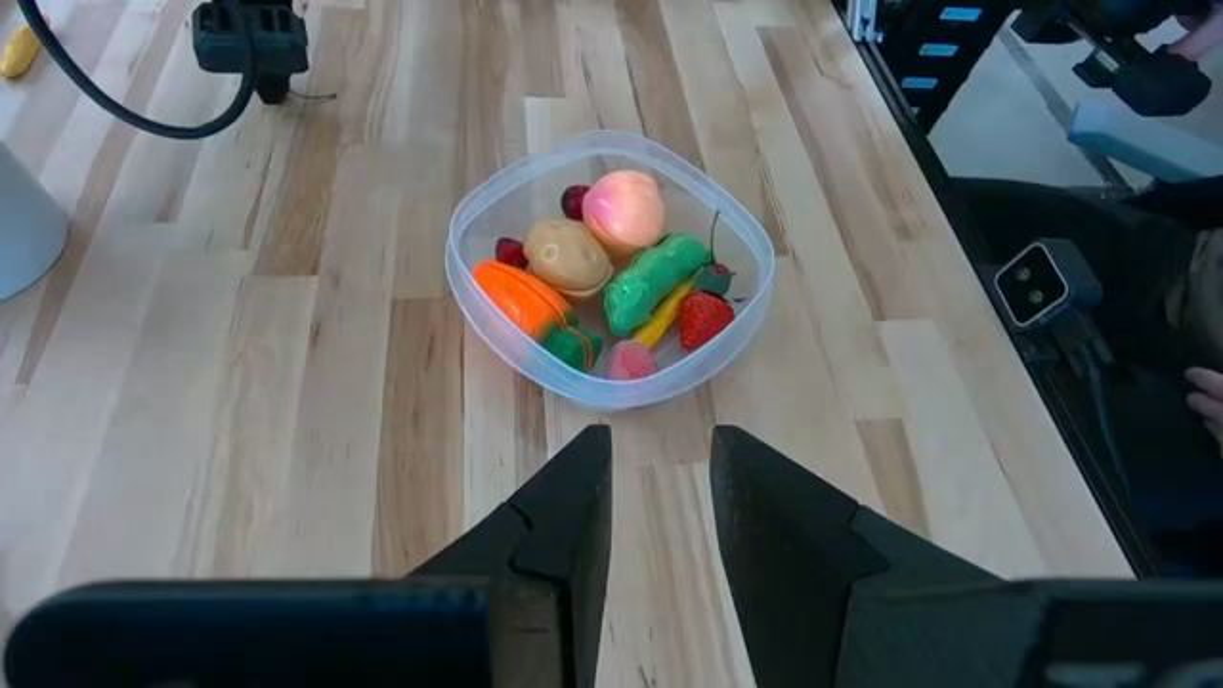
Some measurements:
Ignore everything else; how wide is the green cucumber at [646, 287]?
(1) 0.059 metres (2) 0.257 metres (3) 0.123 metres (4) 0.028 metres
4
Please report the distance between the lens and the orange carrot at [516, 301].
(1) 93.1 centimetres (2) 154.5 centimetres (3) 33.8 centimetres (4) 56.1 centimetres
3
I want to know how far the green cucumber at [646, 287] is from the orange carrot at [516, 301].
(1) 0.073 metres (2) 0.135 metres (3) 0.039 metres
1
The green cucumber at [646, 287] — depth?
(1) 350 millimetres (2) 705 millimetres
1
